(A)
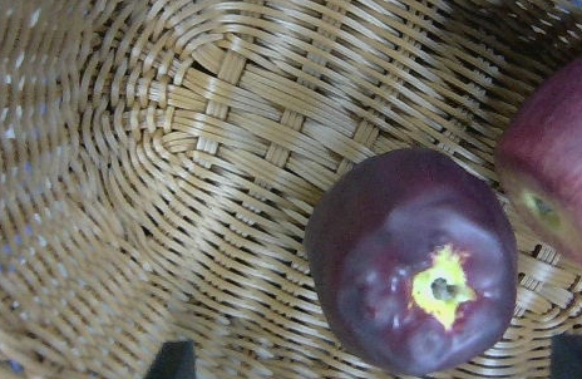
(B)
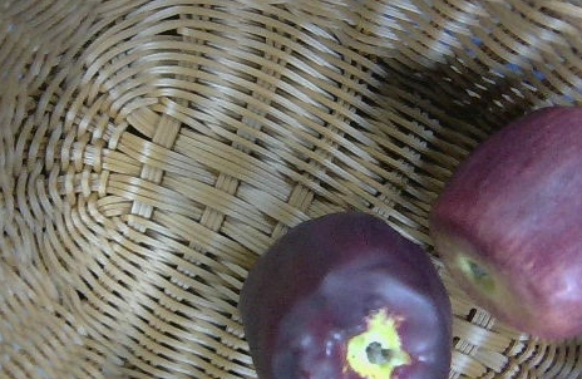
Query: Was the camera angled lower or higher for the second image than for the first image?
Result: higher
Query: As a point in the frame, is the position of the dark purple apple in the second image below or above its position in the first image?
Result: below
